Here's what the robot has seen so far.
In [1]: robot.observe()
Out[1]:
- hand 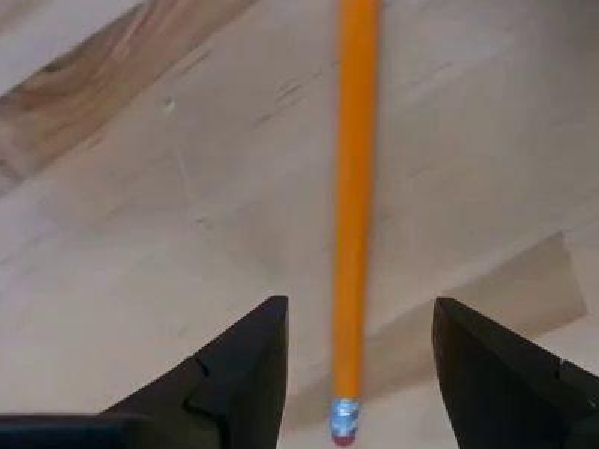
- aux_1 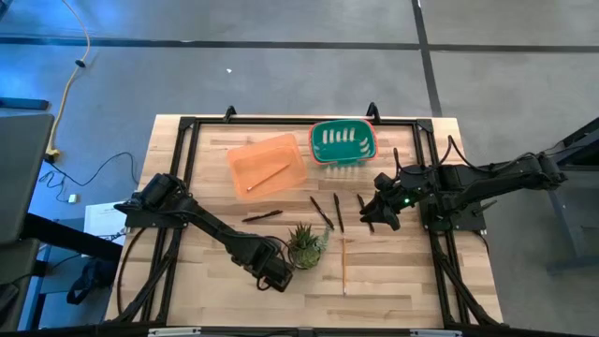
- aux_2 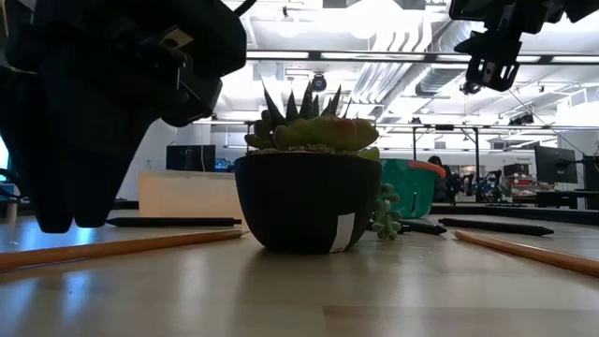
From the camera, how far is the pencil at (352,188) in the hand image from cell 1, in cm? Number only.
11.2
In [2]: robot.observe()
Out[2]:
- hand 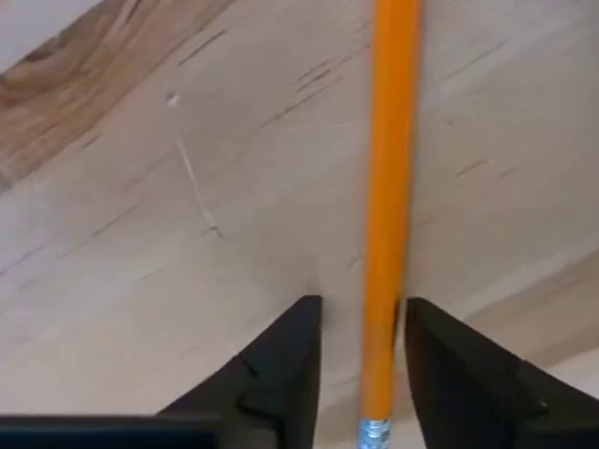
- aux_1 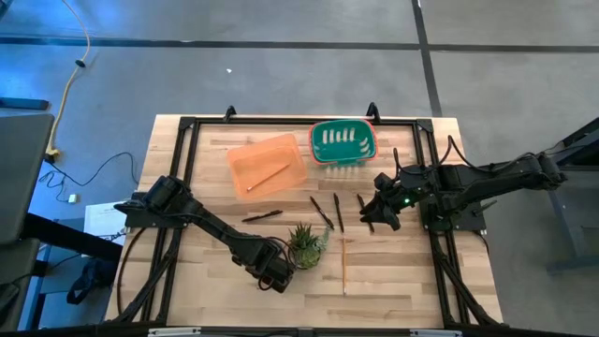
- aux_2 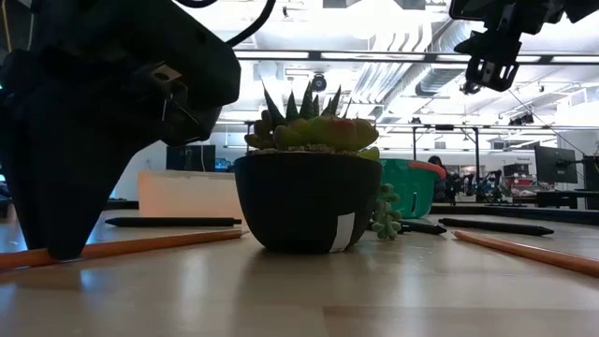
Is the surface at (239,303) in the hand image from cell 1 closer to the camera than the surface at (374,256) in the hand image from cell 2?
No.
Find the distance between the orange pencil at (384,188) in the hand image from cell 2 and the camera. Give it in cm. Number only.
9.5
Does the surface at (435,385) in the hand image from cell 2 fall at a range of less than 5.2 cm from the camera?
No.
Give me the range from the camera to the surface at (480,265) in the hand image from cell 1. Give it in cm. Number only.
12.6
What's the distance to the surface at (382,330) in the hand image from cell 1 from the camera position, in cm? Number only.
13.2
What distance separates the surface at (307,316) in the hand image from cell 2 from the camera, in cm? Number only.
9.4
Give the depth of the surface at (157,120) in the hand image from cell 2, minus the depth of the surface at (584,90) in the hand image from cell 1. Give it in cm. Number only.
-2.0
